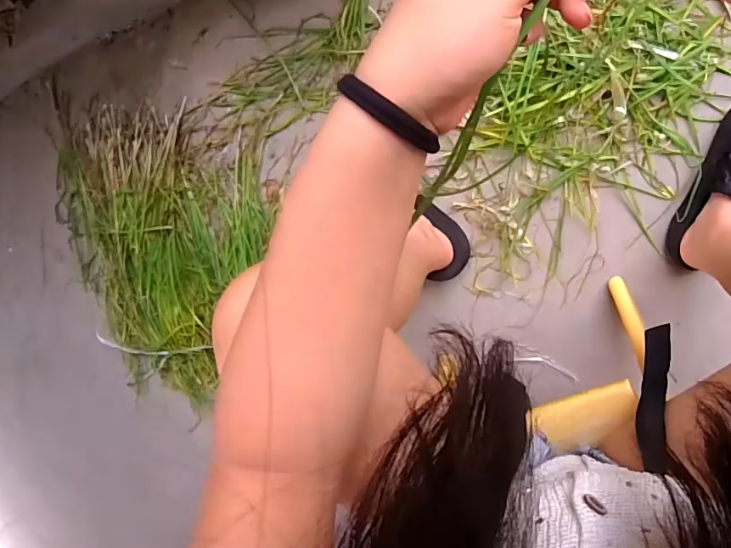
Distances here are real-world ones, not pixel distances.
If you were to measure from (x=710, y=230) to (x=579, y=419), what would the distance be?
0.28m

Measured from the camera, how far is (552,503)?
26.8 centimetres

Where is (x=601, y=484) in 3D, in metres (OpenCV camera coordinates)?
(0.142, 0.136, 0.284)

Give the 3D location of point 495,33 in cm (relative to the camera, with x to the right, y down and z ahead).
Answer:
(4.4, -8.8, 17.0)

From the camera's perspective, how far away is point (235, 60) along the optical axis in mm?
745

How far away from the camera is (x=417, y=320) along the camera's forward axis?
0.80 metres

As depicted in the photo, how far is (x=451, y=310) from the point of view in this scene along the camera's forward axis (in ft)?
2.57

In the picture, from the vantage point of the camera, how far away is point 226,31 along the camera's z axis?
0.74 m

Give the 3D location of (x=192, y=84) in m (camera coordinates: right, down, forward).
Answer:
(-0.298, -0.303, 0.789)

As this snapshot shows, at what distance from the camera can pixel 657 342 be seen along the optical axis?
49.5 cm

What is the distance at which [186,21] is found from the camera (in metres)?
0.76

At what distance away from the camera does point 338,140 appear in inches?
7.78

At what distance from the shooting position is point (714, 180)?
0.53 m
